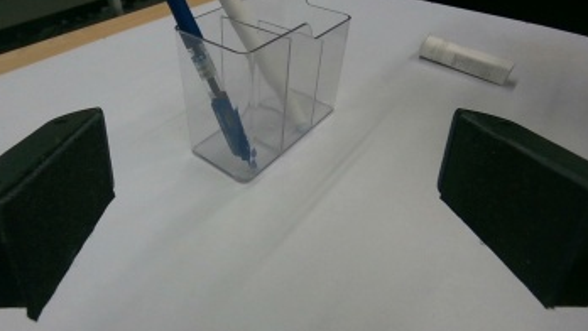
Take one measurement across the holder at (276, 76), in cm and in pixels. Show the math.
Physical size ≈ 13.4 cm
Edges: (187, 112), (344, 51)
Apparent size = sqrt((344 - 187)^2 + (112 - 51)^2) = 168 px
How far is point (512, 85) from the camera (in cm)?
36.9
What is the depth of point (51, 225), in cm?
6.7
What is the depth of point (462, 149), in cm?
8.7
